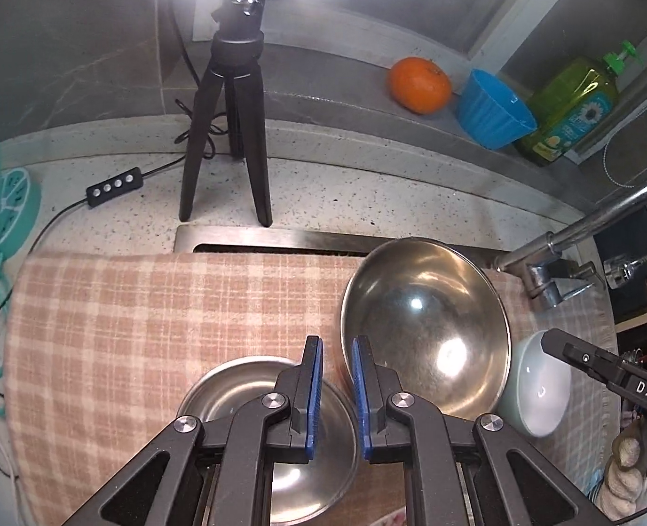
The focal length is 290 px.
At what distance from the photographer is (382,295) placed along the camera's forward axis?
205 millimetres

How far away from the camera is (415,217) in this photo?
35.1cm

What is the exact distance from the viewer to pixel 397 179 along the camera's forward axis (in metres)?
0.367

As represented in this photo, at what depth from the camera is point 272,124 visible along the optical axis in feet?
0.928

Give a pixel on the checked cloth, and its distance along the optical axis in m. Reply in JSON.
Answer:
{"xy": [131, 324], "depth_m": 0.192}

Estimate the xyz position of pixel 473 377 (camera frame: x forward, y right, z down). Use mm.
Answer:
(192, 117, 90)

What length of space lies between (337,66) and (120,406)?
42.0 cm

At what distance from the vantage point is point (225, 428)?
69 millimetres

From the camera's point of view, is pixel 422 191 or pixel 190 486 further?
pixel 422 191

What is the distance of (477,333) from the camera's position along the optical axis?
207mm

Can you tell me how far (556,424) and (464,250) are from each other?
0.825 feet

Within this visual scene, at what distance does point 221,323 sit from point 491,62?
49.1 cm

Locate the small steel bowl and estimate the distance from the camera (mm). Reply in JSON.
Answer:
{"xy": [232, 389], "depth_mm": 155}

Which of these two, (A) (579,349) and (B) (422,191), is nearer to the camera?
(A) (579,349)

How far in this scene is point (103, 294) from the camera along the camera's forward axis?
0.632 ft

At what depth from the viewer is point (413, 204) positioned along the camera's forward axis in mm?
358

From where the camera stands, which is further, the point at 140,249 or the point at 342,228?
the point at 342,228

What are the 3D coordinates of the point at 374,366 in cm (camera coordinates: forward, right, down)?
(9.7, 1.8, 3.7)

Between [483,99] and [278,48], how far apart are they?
0.259 m
